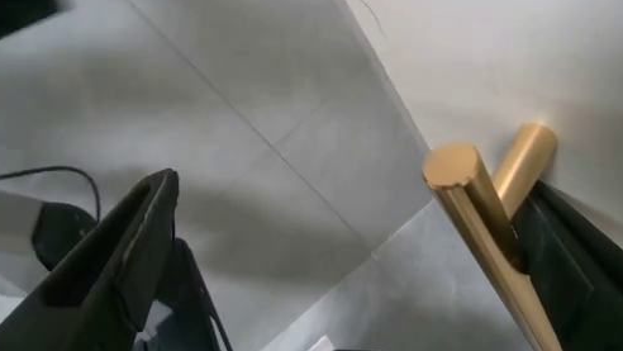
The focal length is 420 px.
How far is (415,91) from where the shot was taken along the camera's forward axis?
442 mm

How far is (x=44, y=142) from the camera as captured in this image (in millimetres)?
689

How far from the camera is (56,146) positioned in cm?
69.8

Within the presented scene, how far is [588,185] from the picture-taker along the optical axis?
0.280 metres

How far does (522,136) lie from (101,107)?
2.100 feet

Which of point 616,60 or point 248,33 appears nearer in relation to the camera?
point 616,60

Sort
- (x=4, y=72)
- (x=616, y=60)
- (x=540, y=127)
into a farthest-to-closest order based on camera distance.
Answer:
(x=4, y=72) → (x=540, y=127) → (x=616, y=60)

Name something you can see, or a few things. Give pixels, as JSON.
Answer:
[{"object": "handle", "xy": [494, 238]}]

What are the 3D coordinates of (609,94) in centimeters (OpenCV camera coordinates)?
(14.9, -4.0, 21.0)

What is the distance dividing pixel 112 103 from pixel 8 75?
144mm

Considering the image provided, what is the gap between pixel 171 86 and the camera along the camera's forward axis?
73.0 cm

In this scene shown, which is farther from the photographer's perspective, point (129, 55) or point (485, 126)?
point (129, 55)

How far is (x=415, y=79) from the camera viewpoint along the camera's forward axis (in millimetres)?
420

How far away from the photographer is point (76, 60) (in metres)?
0.649

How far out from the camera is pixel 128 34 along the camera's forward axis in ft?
2.148

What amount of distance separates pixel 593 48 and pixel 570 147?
8.8cm

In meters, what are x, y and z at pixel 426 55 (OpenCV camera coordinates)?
(0.100, -0.105, 0.369)

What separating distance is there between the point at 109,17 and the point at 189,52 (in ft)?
0.413
